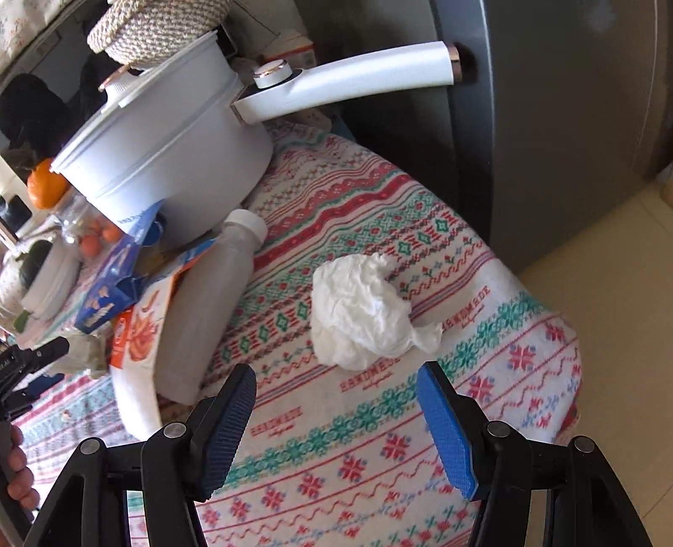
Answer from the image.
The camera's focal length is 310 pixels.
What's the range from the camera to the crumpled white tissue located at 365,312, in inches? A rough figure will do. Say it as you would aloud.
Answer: seven inches
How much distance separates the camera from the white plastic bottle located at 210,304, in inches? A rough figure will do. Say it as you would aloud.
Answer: nine inches
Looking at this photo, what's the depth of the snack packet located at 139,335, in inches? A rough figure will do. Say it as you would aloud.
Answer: eight inches
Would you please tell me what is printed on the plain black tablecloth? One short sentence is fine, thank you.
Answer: The tablecloth isn't plain black; it's white with red, pink and green patterned bands.
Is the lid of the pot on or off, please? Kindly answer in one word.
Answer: On
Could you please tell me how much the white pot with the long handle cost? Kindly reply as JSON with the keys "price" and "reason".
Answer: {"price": null, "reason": "The photo doesn't show what the pot cost, so I can't tell."}
